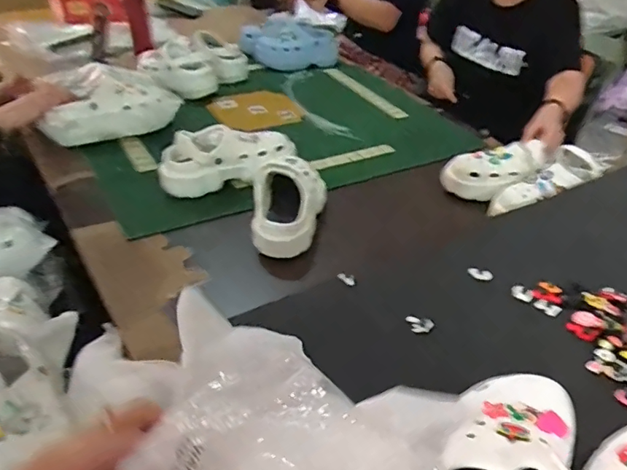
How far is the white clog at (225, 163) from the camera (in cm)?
104.8
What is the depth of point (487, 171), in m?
1.041
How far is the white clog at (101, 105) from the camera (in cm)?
114.6
